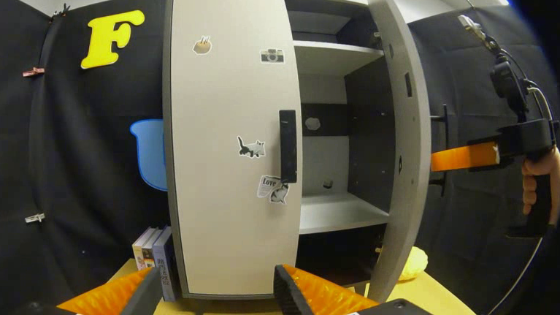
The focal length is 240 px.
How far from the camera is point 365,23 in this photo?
0.511 m

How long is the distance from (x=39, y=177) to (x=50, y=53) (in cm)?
62.7

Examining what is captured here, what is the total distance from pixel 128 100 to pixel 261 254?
772 millimetres

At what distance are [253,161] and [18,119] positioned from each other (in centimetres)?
89.5

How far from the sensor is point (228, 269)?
1.525 feet

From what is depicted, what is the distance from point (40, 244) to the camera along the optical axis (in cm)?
49.6

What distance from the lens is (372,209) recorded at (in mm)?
597

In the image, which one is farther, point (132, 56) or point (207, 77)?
point (132, 56)

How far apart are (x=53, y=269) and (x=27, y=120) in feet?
2.454

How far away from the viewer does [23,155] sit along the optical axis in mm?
466

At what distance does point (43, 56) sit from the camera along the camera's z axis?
0.505 metres

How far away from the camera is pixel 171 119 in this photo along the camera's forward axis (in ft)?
1.325

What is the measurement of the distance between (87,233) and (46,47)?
991 millimetres

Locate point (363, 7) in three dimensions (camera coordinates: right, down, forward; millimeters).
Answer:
(255, -433, 469)

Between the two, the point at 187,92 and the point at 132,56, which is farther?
the point at 132,56

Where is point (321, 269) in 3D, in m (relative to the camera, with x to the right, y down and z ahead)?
(0.140, 0.358, 0.602)

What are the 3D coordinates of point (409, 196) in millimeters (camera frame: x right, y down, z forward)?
(293, 92, 452)

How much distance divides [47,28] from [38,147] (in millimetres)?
667

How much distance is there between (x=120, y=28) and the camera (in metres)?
0.669

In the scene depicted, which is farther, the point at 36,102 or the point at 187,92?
the point at 36,102

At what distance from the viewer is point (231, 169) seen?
435 millimetres
